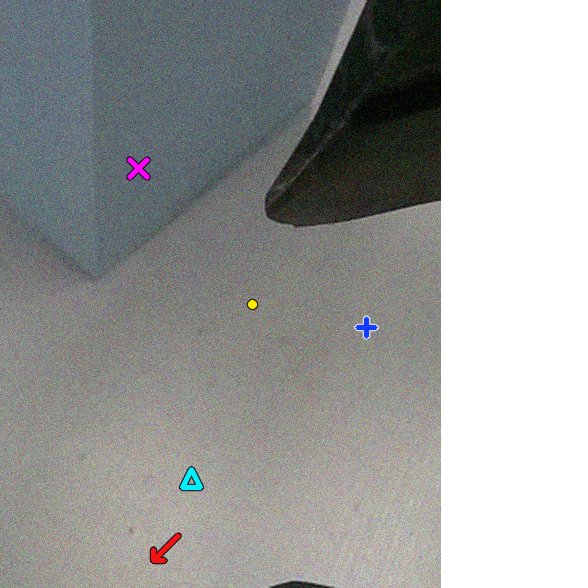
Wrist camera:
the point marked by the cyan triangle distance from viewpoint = 0.31 m
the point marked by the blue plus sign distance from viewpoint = 0.38 m
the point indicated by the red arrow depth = 0.29 m
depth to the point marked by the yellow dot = 0.38 m
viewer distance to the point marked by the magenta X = 0.33 m
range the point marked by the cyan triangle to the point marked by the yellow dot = 0.11 m
